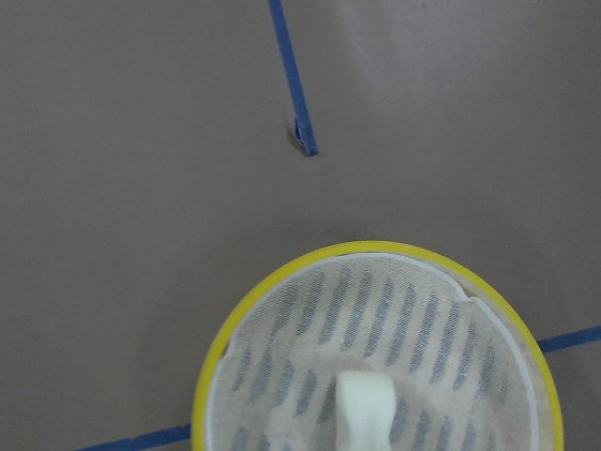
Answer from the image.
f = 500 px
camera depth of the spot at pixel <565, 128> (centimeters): 40.3
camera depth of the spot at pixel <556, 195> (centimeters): 39.1
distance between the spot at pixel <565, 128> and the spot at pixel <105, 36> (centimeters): 37.8
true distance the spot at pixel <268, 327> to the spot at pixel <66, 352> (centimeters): 14.5
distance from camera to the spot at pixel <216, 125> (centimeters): 39.0
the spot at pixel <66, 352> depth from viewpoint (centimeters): 35.2
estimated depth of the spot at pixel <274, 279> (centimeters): 30.9
